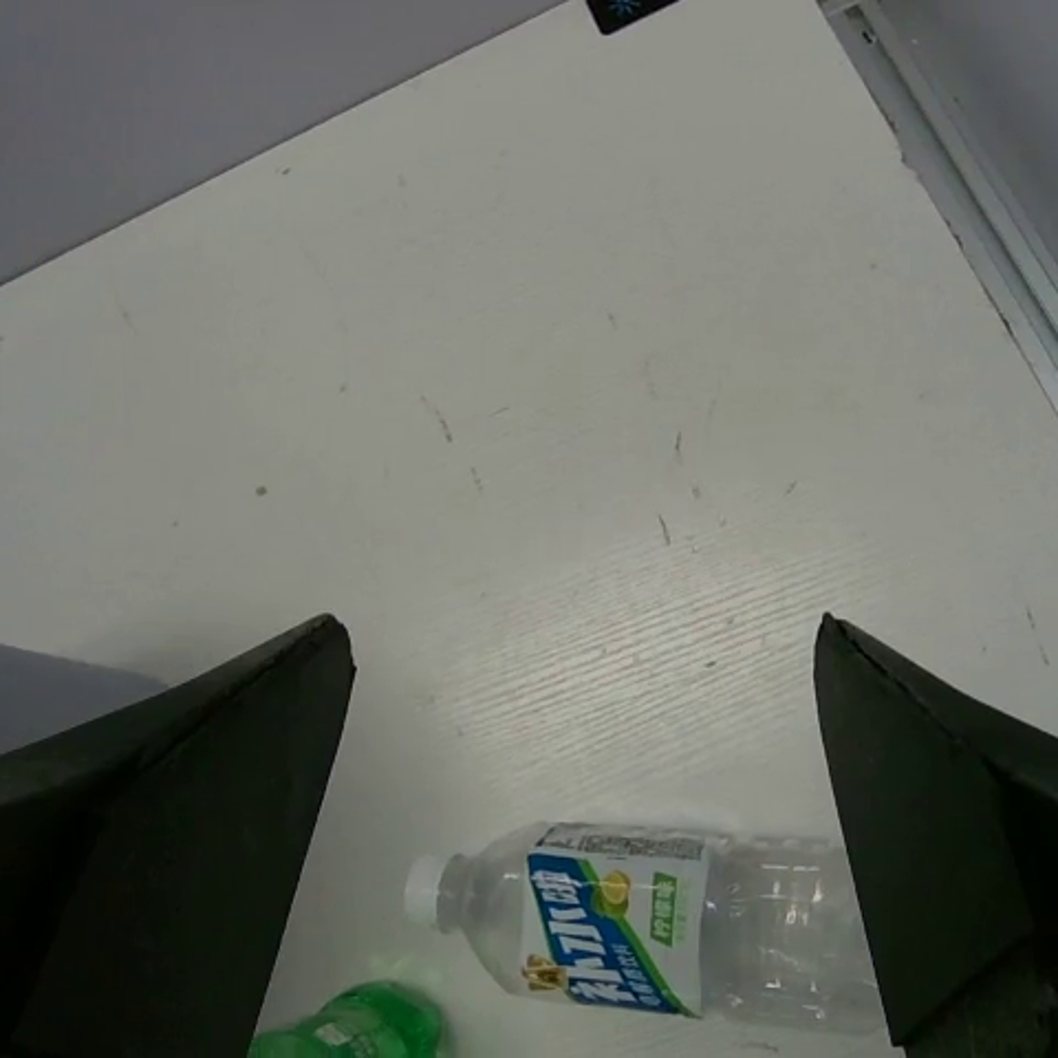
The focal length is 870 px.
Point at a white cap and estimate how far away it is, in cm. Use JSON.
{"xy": [424, 880], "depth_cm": 36.8}
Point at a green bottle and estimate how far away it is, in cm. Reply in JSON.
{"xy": [380, 1019], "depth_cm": 35.4}
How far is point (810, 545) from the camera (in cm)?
40.5
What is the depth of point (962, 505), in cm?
39.4
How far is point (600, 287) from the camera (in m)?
0.461
